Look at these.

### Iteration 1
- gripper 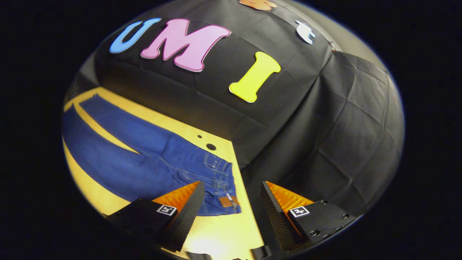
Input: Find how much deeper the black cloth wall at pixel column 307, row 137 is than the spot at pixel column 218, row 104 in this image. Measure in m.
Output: 0.104
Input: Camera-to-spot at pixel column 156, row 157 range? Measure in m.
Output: 0.329

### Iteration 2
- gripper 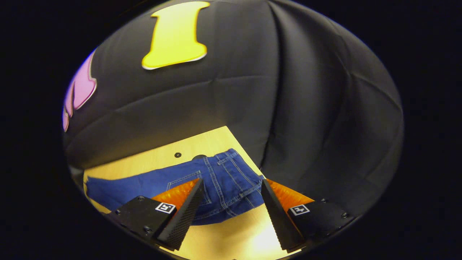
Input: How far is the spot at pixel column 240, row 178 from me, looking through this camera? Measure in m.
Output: 0.221

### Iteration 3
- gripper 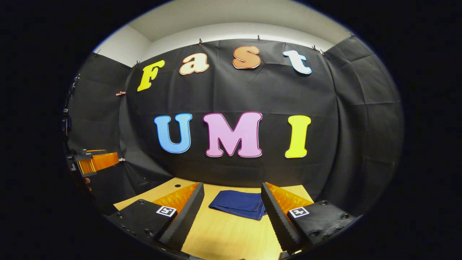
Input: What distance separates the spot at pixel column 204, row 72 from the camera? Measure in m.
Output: 0.713
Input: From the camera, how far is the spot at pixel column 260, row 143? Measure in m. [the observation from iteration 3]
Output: 0.699
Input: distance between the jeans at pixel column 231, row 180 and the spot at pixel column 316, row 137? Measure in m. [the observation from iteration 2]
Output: 0.408
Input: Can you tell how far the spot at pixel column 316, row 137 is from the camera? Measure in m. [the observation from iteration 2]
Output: 0.396
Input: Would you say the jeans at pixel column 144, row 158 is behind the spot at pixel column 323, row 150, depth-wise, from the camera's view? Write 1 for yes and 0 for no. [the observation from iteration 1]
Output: 0
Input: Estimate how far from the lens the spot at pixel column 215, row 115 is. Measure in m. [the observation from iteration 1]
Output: 0.624
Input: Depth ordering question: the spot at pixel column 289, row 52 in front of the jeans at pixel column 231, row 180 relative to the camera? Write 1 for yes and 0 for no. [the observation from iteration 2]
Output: 0
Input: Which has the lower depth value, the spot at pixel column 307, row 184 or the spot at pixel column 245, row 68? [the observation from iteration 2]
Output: spot at pixel column 245, row 68
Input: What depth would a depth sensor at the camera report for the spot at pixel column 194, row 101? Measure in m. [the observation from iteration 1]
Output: 0.547
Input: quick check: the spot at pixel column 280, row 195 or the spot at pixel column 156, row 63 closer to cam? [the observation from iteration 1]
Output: spot at pixel column 280, row 195
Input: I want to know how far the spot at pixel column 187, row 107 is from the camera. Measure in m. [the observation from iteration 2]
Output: 0.301
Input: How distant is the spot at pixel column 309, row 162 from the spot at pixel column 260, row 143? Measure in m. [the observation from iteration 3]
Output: 0.429
